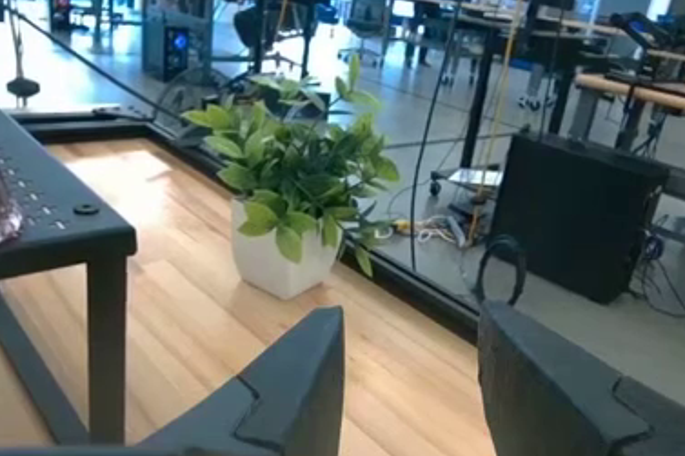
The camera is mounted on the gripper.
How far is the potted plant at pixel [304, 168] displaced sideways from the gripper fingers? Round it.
Left 0.05 m.
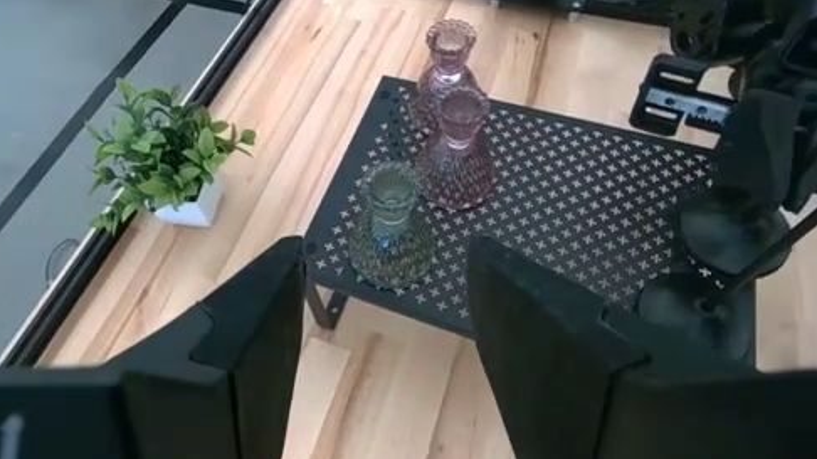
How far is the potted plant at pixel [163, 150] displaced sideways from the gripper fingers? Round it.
Left 0.18 m.
